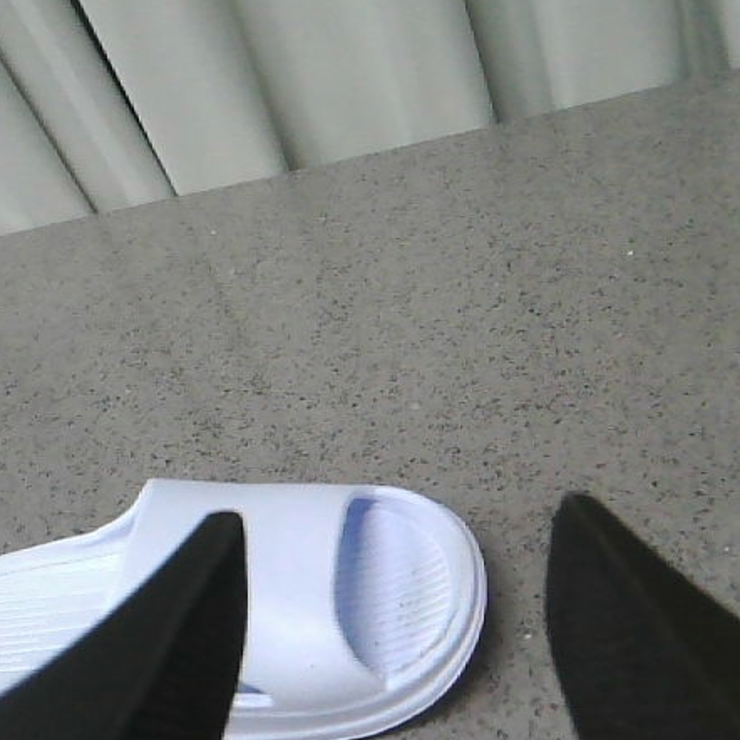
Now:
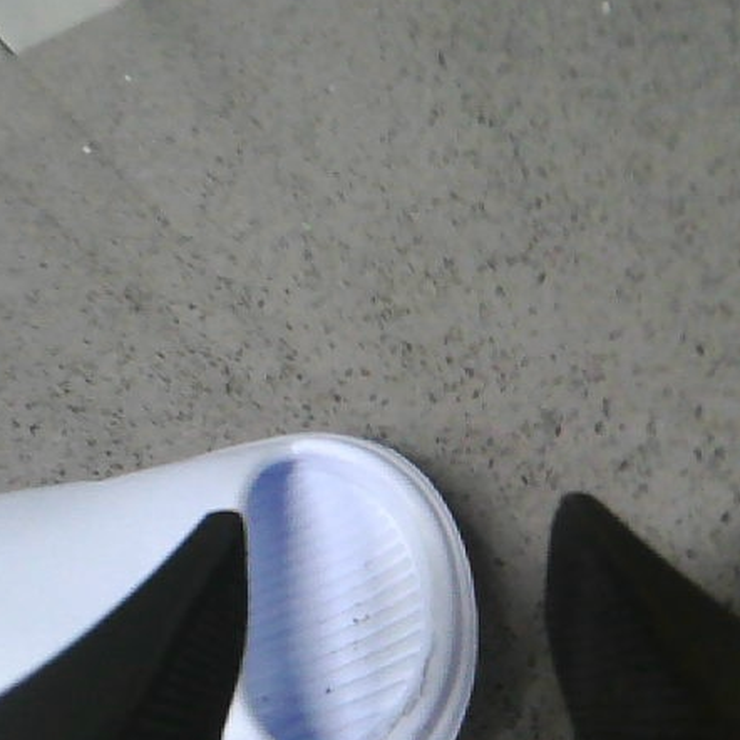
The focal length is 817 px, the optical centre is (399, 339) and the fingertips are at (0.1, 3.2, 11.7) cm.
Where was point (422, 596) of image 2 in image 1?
[451, 589]
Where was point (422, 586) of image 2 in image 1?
[452, 583]
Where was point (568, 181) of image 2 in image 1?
[586, 363]
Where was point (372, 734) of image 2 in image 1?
[403, 666]
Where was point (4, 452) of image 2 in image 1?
[142, 475]
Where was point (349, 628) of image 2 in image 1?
[396, 609]
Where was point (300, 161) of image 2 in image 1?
[396, 314]
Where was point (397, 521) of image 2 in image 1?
[441, 545]
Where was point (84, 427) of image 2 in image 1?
[208, 467]
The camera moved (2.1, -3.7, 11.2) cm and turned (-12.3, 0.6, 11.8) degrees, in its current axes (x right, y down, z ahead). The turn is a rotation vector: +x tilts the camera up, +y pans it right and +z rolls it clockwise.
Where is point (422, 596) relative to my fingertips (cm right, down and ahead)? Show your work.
Same point in image 1: (451, 589)
Lens distortion: small
Without the rotation = (451, 589) rotated by (12.3, -0.6, -11.8) degrees = (471, 393)
Parallax in y = 393 - 596 = -203 px
Pixels from centre = 393 - 339 = 54 px
Depth = (focal length · move down - pixels from centre · move ahead) / parallax = (817 · (-3.7) - 54 · 11.2) / (-203) = (-3022.9 - 604.8) / (-203) = -3627.7 / (-203) = 17.9 cm
Right of the camera = (x - centre x) · depth / focal length = (422 - 399) · 17.9 / 817 = 0.5 cm
Down from the camera = (y - centre y) · depth / focal length = (596 - 339) · 17.9 / 817 = 5.6 cm
From the fingertips = (right, down, depth) - fingertips = (0.5, 5.6, 17.9) - (0.1, 3.2, 11.7) = (0.4, 2.4, 6.2) cm
Between the fingers? no
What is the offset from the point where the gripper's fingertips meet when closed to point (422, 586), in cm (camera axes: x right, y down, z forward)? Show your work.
Same point in image 1: (452, 583)
Lens distortion: small
Without the rotation = (452, 583) rotated by (12.3, -0.6, -11.8) degrees = (471, 388)
Parallax in y = 388 - 586 = -198 px
Pixels from centre = 388 - 339 = 49 px
Depth = (focal length · move down - pixels from centre · move ahead) / parallax = (817 · (-3.7) - 49 · 11.2) / (-198) = (-3022.9 - 548.8) / (-198) = -3571.7 / (-198) = 18.0 cm
Right of the camera = (x - centre x) · depth / focal length = (422 - 399) · 18.0 / 817 = 0.5 cm
Down from the camera = (y - centre y) · depth / focal length = (586 - 339) · 18.0 / 817 = 5.4 cm
From the fingertips = (right, down, depth) - fingertips = (0.5, 5.4, 18.0) - (0.1, 3.2, 11.7) = (0.4, 2.2, 6.3) cm
Between the fingers? no
